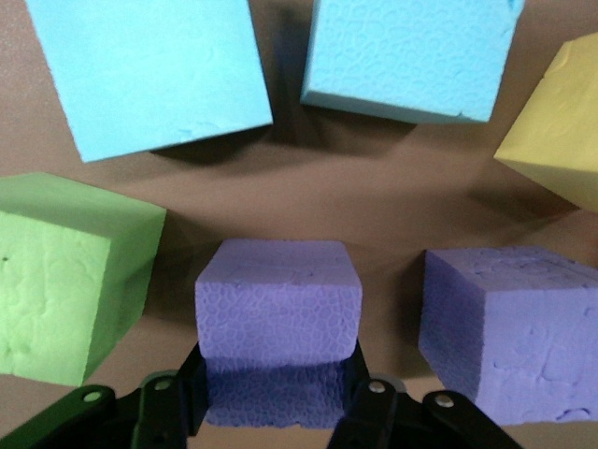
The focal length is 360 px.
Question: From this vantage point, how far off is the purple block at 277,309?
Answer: Estimated at 5.0 in.

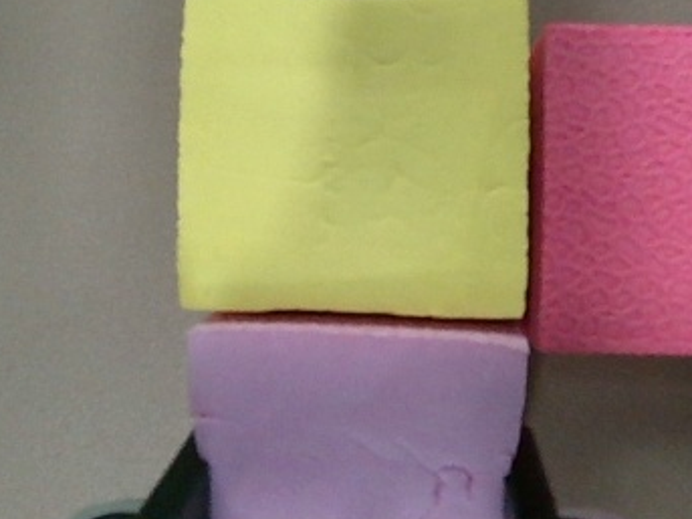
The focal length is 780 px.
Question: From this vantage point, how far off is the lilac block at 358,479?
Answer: Estimated at 5.5 in.

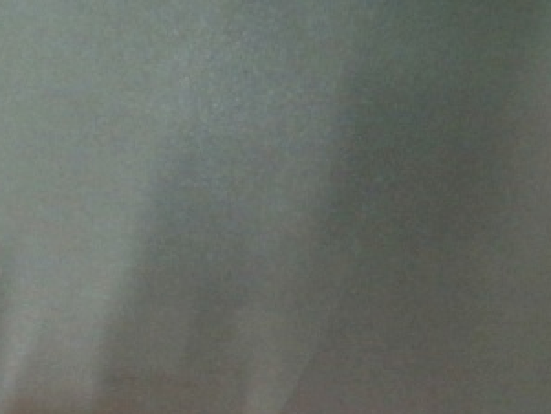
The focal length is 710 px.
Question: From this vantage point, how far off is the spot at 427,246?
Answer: Estimated at 8.2 in.

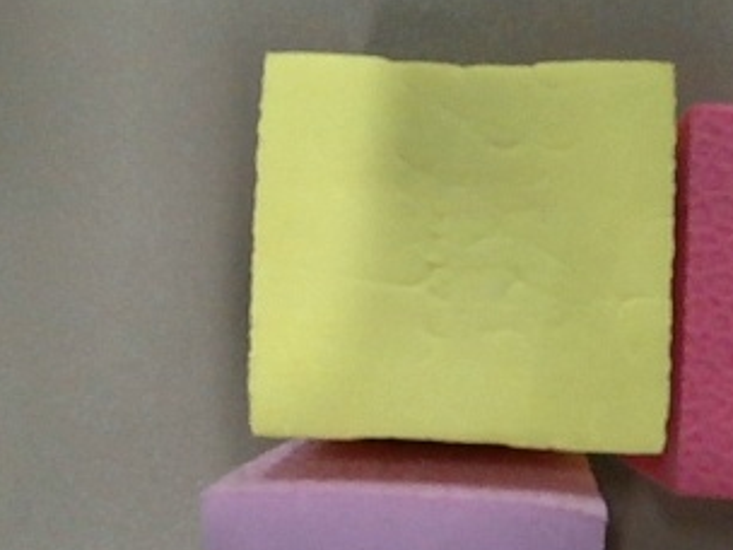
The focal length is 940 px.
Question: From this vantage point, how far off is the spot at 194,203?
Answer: Estimated at 8.1 in.

